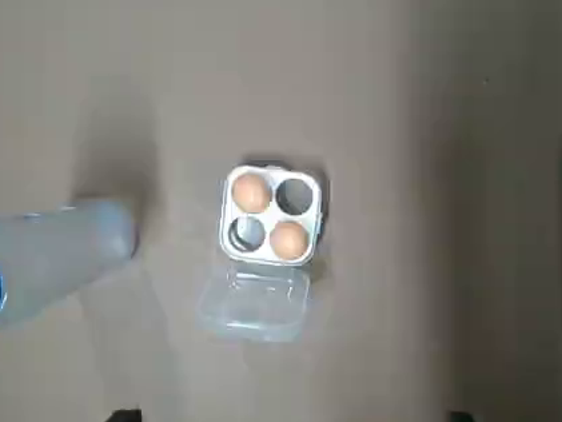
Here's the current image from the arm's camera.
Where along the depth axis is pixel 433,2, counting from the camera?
0.556 metres
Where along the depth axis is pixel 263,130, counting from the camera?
0.588 metres
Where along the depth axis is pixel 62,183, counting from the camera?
0.617 metres
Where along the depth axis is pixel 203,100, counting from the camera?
0.591 metres
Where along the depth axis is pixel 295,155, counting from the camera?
0.587 metres
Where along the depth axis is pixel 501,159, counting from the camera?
0.563 metres
